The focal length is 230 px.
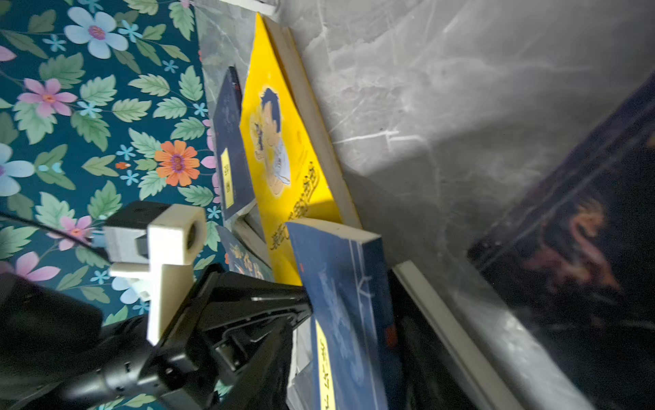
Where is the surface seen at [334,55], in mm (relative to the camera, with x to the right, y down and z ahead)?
(-5, -93, 161)

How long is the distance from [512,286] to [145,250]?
0.631ft

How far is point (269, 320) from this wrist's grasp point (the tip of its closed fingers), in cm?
11.5

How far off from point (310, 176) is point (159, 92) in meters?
0.589

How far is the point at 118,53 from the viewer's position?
19.54 inches

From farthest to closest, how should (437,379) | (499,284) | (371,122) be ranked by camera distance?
1. (371,122)
2. (499,284)
3. (437,379)

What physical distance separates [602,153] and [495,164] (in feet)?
0.108

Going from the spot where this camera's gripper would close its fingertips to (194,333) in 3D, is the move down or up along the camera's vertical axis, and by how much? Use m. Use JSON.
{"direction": "down", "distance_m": 0.038}

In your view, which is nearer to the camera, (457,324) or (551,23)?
(551,23)

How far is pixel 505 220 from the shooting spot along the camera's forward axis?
0.080 metres

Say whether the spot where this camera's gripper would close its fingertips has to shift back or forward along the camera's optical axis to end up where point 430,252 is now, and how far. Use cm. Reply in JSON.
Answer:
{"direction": "forward", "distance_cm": 2.6}

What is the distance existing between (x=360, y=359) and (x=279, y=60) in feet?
0.633

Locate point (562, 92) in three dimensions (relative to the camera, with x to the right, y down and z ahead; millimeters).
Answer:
(72, -32, 75)

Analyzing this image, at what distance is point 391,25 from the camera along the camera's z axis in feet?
0.401

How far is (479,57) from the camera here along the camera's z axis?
3.64 inches

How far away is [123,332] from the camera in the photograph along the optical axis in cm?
18.5

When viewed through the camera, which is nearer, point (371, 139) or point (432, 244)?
point (432, 244)

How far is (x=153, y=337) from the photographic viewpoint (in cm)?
16.1

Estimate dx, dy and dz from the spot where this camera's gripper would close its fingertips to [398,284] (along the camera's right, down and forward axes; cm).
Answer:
(3.0, -0.9, 2.3)

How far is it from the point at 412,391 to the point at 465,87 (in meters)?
0.105

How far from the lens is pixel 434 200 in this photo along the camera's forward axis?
116 mm

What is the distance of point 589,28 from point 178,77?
0.721 metres

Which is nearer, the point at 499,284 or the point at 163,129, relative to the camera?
the point at 499,284

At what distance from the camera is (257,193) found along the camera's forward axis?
0.273 meters

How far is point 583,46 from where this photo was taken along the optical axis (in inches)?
2.76

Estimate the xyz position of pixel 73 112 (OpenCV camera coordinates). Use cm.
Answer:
(-53.7, -15.8, 46.0)

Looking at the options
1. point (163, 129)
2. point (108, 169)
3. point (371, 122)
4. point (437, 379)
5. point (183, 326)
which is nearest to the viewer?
point (437, 379)
